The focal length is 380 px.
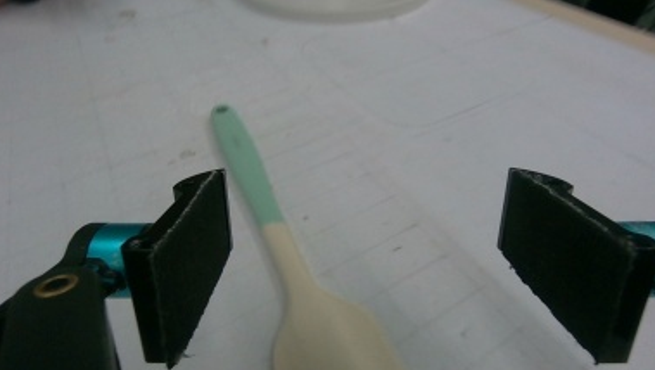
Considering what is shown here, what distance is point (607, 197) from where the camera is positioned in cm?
17.8

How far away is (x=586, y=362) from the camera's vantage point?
12.5cm

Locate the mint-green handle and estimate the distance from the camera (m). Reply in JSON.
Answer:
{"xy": [246, 166], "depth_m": 0.195}

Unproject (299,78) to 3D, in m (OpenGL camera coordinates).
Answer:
(-0.019, 0.073, -0.258)

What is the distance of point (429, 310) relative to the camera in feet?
0.450

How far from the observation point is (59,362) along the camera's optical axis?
1.79 inches

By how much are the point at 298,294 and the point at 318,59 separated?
7.48 inches

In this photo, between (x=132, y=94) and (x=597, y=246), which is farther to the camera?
(x=132, y=94)

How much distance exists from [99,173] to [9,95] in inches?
5.08

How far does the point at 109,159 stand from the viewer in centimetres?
20.6

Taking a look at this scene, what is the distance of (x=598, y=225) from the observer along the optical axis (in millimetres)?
70

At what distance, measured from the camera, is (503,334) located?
130 millimetres

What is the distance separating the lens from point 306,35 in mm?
307

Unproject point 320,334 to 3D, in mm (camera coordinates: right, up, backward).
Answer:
(-2, -53, -132)

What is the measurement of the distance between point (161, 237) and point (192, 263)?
0.013m

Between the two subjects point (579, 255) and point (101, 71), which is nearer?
point (579, 255)

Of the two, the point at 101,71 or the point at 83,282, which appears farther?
the point at 101,71

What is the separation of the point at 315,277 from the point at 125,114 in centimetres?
17.1
